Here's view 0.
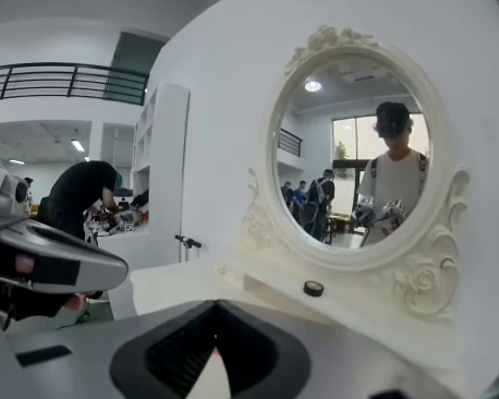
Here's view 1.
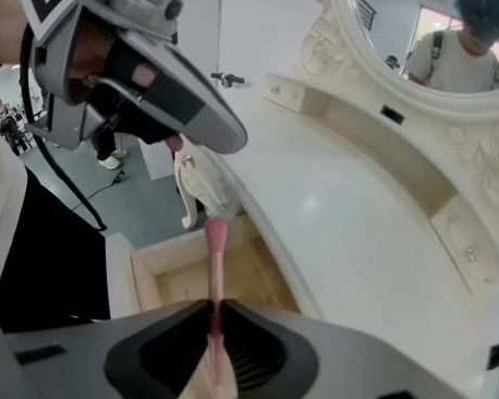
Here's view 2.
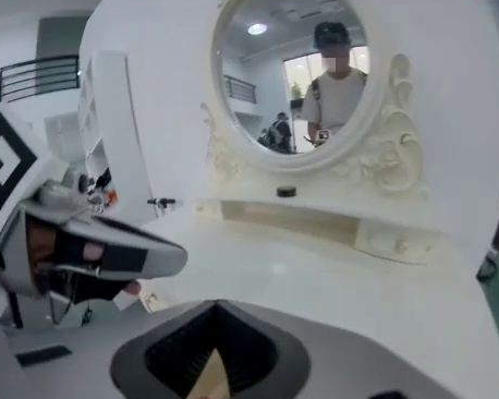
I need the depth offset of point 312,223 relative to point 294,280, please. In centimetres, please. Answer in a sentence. Point 312,223 sits deeper in the scene than point 294,280, by 19.5 centimeters.
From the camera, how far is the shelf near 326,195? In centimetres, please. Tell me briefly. The depth of the shelf near 326,195 is 42.8 centimeters.
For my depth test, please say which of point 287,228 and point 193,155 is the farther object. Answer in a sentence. Between point 287,228 and point 193,155, the greater distance from the camera belongs to point 193,155.
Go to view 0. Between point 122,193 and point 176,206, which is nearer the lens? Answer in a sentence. Point 176,206 and point 122,193 differ in depth, and the closer of them is point 176,206.
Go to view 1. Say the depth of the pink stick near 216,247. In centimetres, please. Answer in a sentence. The photo places the pink stick near 216,247 at a depth of 11.9 centimeters.
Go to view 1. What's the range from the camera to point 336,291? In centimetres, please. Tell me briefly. Point 336,291 has a depth from the camera of 11.8 centimeters.
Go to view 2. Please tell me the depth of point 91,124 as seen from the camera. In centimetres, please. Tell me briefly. Looking through the camera, point 91,124 is about 86.4 centimeters away.
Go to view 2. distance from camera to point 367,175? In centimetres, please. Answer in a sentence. Seen from the camera, point 367,175 lies at a depth of 37.0 centimeters.
